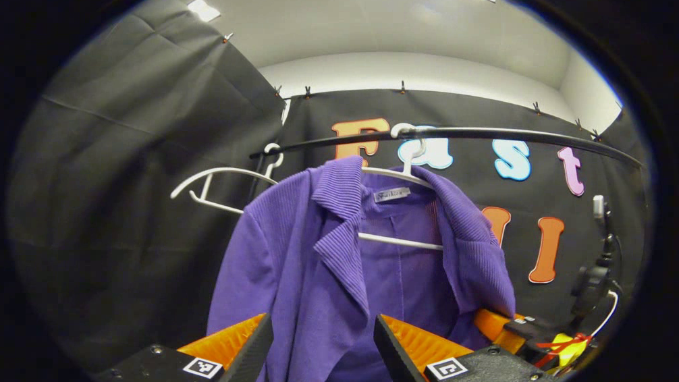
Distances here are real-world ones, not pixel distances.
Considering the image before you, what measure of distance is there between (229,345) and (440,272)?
0.825 feet

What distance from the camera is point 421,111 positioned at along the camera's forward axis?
910 millimetres

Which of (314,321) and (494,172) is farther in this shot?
(494,172)

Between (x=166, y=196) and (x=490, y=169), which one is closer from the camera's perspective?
(x=166, y=196)

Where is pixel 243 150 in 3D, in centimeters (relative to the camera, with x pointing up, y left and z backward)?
(21.5, 41.9, -87.4)

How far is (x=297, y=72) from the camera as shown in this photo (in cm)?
227.4

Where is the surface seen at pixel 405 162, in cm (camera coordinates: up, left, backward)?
(4.7, -9.3, -29.2)

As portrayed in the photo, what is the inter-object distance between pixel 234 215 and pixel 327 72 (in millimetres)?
2202

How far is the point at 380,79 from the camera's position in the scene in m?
1.998

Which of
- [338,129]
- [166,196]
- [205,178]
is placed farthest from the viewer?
[338,129]

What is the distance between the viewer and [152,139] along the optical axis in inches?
17.04

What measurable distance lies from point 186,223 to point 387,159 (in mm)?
801

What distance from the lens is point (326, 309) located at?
0.193m

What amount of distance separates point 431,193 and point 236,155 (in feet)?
2.654

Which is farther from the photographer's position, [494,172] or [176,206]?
[494,172]

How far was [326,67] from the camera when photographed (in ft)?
7.268

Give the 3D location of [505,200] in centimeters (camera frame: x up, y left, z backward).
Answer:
(-1.9, -63.6, -65.0)

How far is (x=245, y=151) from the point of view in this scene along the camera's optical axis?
88.7 centimetres

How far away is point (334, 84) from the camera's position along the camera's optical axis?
6.969 ft

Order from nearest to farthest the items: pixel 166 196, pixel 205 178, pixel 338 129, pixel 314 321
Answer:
pixel 314 321, pixel 166 196, pixel 205 178, pixel 338 129

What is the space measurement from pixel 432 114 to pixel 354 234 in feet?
2.997

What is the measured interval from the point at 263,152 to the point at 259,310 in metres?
0.389

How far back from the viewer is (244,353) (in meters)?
0.071
